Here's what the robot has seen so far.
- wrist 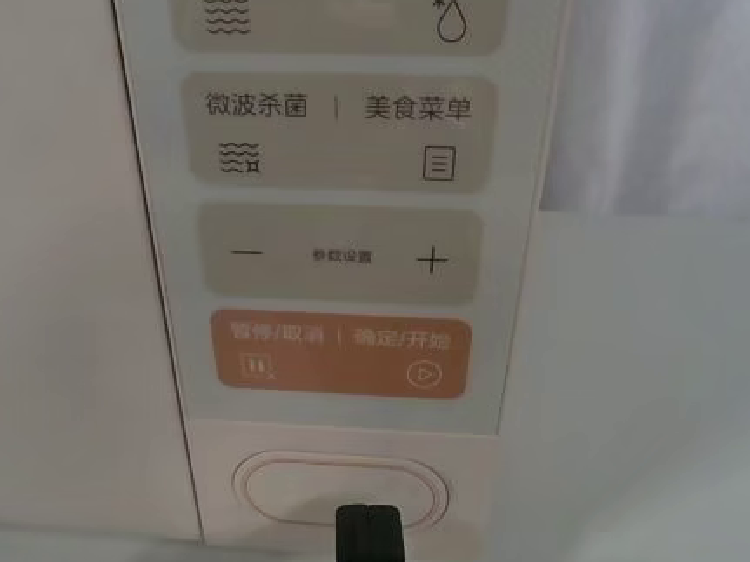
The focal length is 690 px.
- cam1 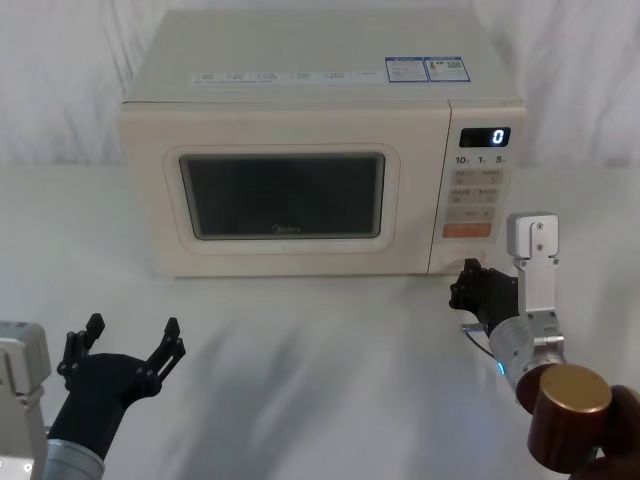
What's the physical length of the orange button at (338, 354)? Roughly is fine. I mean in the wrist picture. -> about 59 mm
